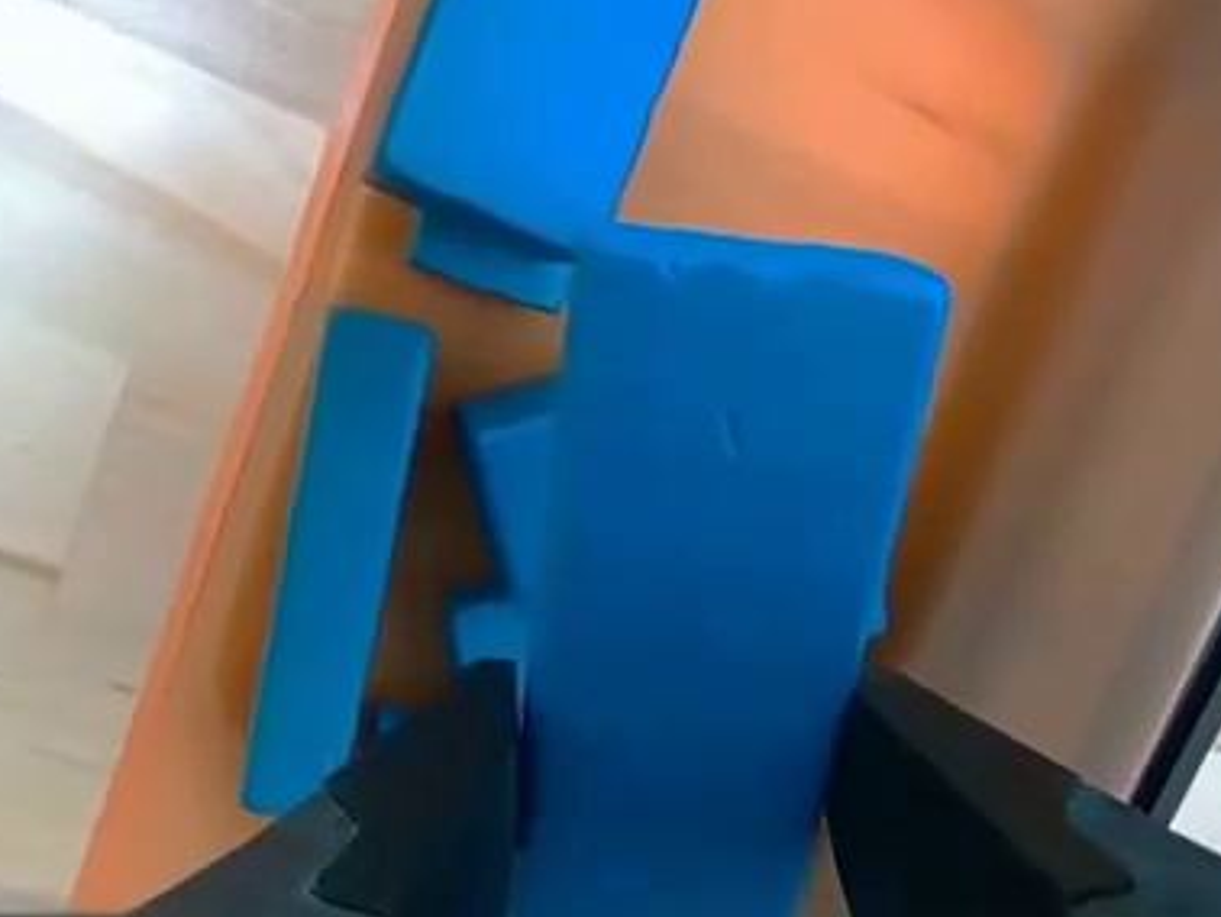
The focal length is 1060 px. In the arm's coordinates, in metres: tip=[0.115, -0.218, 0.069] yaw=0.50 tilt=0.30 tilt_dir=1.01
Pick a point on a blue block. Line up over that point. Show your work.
Blue block: at (699, 631)
Going straight down, the gripper lands at: (658, 703)
Gap right in the image ≈ -0.003 m
Gap up in the image ≈ 0.014 m
Image right, in the arm's axes = (cos(yaw), sin(yaw)) = (cos(0.50), sin(0.50)) = (0.878, 0.479)
Image up, in the arm's axes = (-sin(yaw), cos(yaw)) = (-0.479, 0.878)
Move = gap right × image right + gap up × image up = -0.003 × (0.878, 0.479) + 0.014 × (-0.479, 0.878) = (-0.009, 0.011) m
New position = tip + move = (0.115, -0.218) + (-0.009, 0.011) = (0.106, -0.207) m
Distance to move = √((-0.009)² + 0.011²) = 0.014 m
Lined up to begin with (within 0.02 m)? 0.014 < 0.02, so yes
